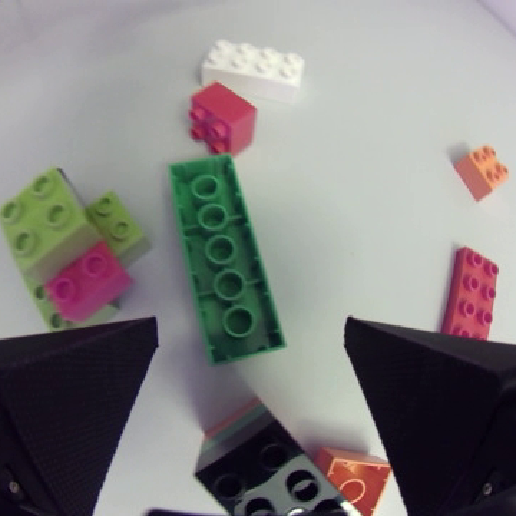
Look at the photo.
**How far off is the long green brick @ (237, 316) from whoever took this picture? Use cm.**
I'd estimate 13.4 cm.

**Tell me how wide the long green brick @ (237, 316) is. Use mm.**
Close to 32 mm.

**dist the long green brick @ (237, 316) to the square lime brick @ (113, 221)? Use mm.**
I'd say 71 mm.

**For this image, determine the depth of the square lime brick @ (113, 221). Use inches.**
Depth: 5.6 in.

